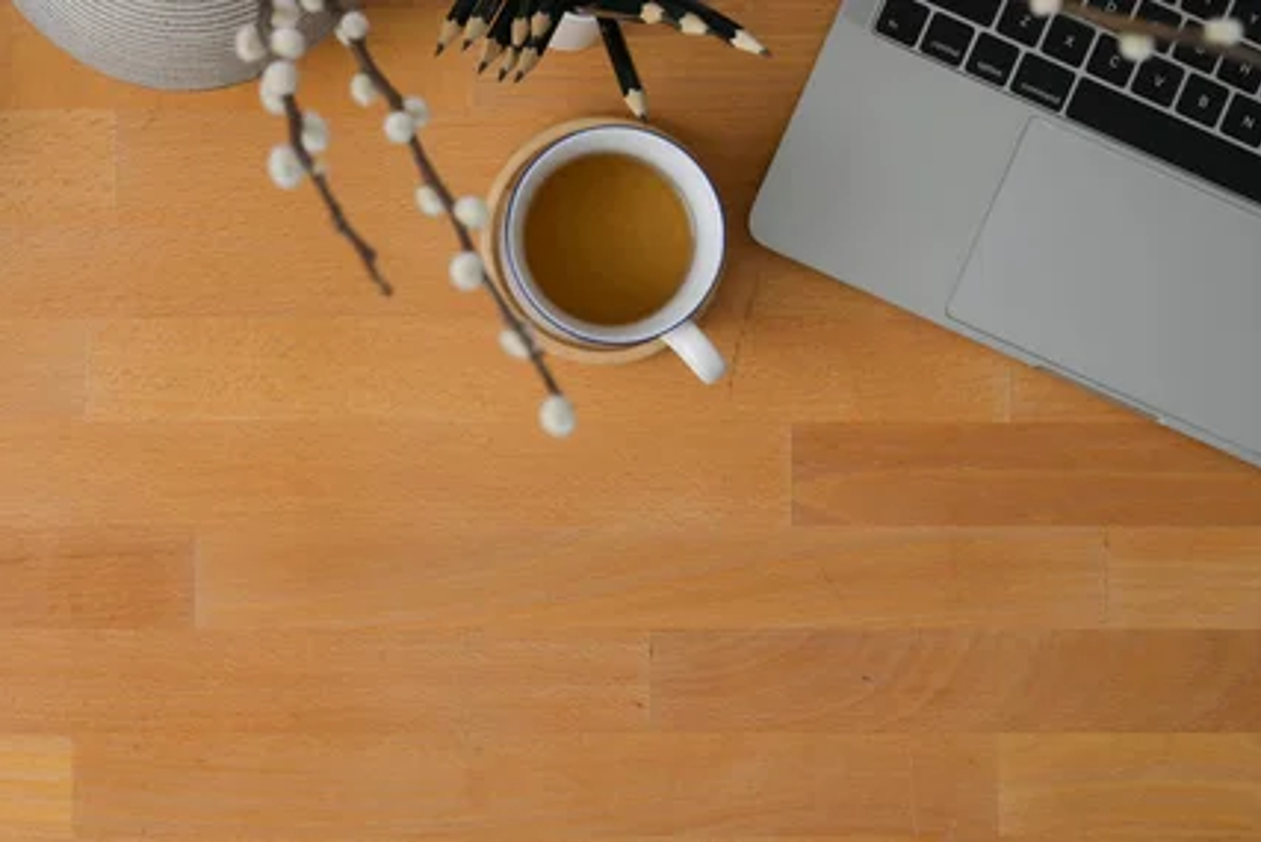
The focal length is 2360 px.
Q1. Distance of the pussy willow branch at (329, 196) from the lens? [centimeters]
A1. Roughly 70.1 centimeters.

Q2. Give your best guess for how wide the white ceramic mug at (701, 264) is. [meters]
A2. Roughly 0.084 meters.

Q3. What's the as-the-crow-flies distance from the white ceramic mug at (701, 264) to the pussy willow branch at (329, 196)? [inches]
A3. Roughly 8.9 inches.

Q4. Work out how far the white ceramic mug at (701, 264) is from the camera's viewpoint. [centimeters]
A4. Roughly 88.3 centimeters.

